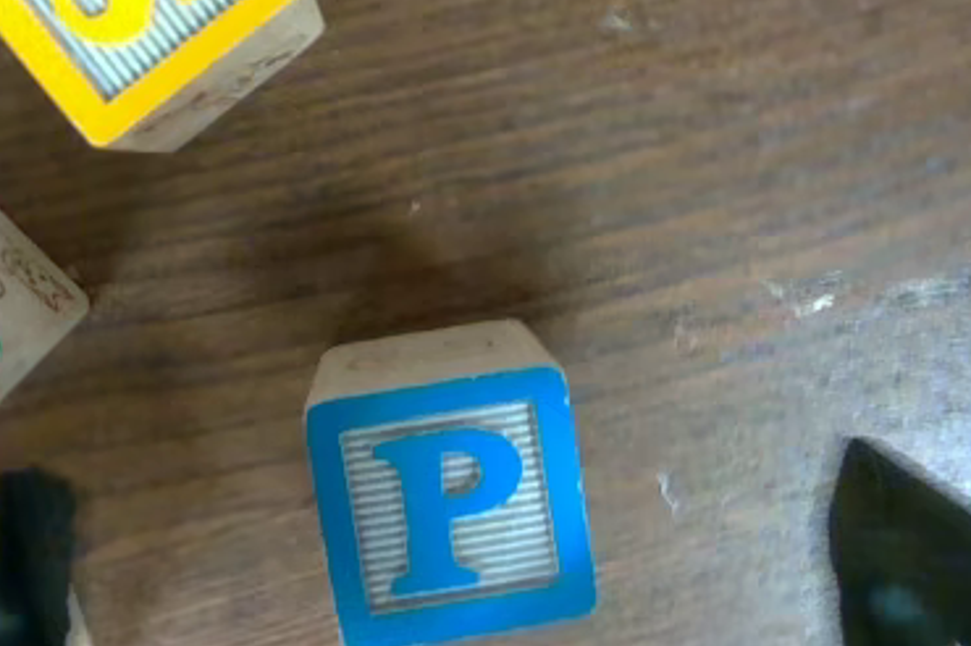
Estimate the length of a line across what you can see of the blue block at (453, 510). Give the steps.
Actual size ≈ 3.0 cm
Endpoints: (322, 532), (581, 489)
Size in the image = sqrt((581 - 322)^2 + (532 - 489)^2) = 263 px
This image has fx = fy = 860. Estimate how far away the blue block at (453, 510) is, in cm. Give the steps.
Depth = focal length * actual size / size in the image = 860 * 3.0 / 263 = 9.8 cm
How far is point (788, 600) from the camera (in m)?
0.131
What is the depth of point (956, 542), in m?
0.074
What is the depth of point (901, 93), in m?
0.130
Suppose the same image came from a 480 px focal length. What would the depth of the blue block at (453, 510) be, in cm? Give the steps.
Depth = focal length * actual size / size in the image = 480 * 3.0 / 263 = 5.5 cm
